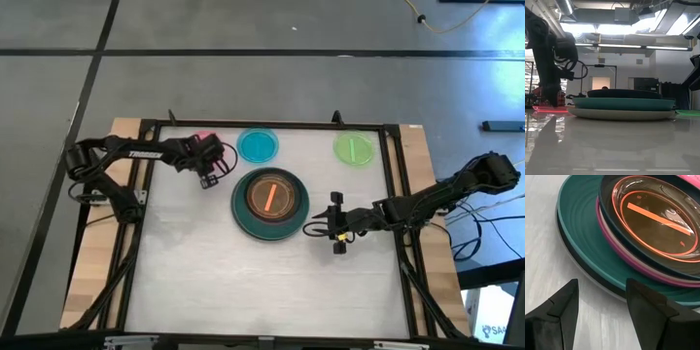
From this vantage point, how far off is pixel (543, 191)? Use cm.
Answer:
24 centimetres
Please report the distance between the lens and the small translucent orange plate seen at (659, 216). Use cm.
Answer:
23 centimetres
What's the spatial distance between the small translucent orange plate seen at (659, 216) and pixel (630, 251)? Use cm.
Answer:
10 centimetres
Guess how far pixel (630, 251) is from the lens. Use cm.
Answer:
17 centimetres
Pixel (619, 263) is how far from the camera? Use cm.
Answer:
20 centimetres
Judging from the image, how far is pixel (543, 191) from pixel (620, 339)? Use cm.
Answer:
24 centimetres
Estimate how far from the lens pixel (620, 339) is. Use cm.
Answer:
16 centimetres
